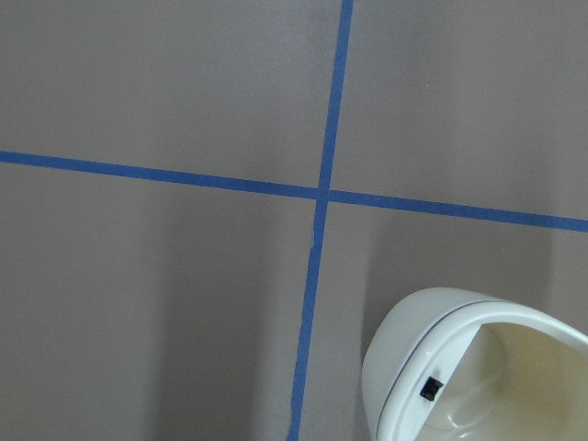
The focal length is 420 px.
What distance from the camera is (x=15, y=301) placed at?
37.3cm

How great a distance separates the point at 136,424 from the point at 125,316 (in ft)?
0.302

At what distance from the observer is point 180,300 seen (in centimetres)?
36.7

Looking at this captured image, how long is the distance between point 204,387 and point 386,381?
0.595 feet

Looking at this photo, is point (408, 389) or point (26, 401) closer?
point (408, 389)

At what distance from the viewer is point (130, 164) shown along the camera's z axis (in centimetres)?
37.4

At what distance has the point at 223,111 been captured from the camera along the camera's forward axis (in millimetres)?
373

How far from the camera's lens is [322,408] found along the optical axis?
0.358m

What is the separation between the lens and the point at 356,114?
1.208ft

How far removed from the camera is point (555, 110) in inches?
14.25

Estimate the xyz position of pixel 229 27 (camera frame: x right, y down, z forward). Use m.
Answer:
(-0.058, -0.170, 0.376)

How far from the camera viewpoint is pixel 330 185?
1.202 feet

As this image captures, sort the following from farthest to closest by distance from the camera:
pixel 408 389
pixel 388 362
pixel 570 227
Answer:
pixel 570 227
pixel 388 362
pixel 408 389

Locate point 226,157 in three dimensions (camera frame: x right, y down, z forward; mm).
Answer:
(-60, -54, 371)

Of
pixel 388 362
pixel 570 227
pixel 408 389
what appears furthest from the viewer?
pixel 570 227

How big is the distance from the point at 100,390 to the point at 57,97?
0.858 ft

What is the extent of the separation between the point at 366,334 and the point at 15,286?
31.0 cm

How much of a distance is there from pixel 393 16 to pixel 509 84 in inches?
4.56

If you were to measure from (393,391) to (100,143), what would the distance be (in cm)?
31.3

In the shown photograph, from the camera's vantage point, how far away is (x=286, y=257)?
0.365 meters

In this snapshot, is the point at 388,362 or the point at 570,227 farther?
the point at 570,227

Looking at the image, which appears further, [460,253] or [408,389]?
[460,253]

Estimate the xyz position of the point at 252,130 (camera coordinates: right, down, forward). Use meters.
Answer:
(-0.038, -0.077, 0.371)
